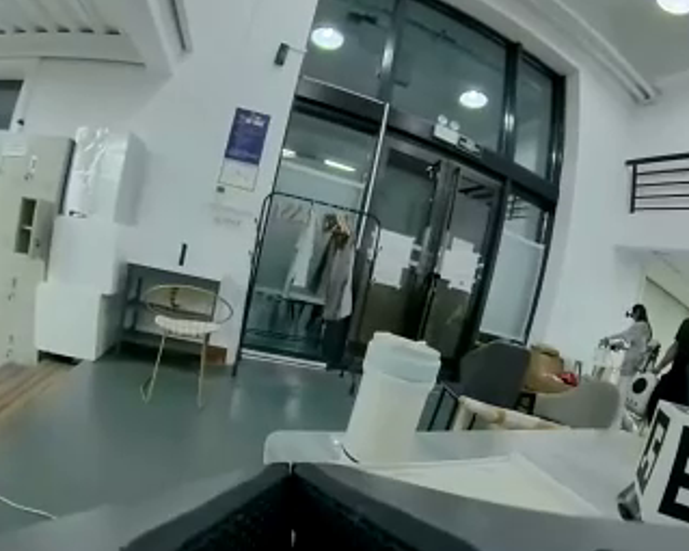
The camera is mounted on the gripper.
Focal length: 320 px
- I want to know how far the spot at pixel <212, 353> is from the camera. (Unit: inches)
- 98.5 in
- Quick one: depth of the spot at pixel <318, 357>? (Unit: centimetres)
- 310.0 cm
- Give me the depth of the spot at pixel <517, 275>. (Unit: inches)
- 155.7 in
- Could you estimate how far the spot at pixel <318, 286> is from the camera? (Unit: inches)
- 114.3 in
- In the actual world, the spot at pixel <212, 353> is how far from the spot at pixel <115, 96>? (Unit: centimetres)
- 233.2 cm
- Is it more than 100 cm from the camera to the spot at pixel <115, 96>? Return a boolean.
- true
